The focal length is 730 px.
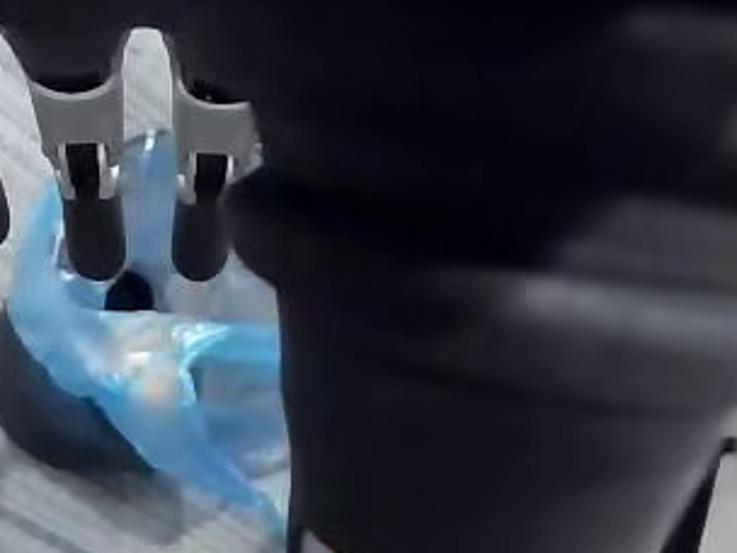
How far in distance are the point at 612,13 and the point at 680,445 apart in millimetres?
38

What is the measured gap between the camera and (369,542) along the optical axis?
74 millimetres

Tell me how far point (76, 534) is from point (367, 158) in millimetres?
609

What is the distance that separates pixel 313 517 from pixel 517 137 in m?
0.046

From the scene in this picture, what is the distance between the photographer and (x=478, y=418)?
0.204ft

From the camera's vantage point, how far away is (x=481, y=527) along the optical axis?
68 millimetres

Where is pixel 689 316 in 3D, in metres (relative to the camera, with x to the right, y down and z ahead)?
(0.023, 0.003, 0.059)

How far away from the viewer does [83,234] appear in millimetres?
163

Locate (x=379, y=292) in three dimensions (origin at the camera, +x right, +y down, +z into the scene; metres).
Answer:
(0.001, 0.001, 0.061)

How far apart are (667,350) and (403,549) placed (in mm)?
31

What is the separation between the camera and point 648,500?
7.2cm

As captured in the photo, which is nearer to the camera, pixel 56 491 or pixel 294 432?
pixel 294 432

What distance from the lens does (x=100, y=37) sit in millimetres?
82

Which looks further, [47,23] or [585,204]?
[47,23]

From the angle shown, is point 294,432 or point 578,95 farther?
point 294,432

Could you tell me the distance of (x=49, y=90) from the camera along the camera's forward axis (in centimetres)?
11.9

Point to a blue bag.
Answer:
(132,367)

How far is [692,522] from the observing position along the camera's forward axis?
3.435 ft
